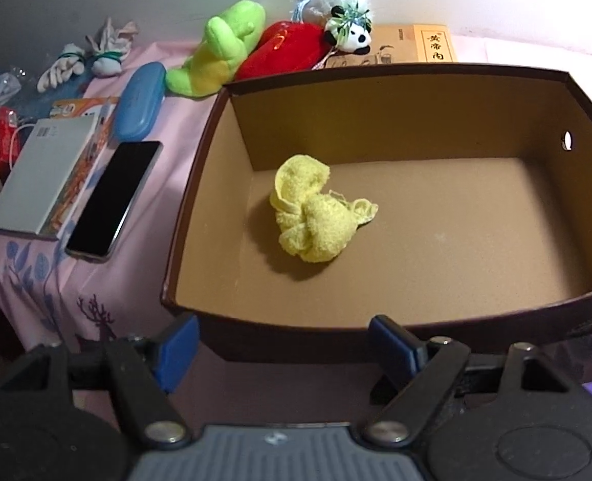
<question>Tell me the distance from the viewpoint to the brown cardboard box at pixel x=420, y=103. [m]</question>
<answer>0.316 metres</answer>
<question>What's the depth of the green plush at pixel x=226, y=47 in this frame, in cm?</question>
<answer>45.0 centimetres</answer>
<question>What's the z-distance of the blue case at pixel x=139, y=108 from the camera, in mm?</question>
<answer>471 millimetres</answer>
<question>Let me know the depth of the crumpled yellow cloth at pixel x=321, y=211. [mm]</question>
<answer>298 millimetres</answer>
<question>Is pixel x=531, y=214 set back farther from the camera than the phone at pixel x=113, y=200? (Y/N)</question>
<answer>N</answer>
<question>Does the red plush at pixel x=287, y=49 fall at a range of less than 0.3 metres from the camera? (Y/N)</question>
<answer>N</answer>
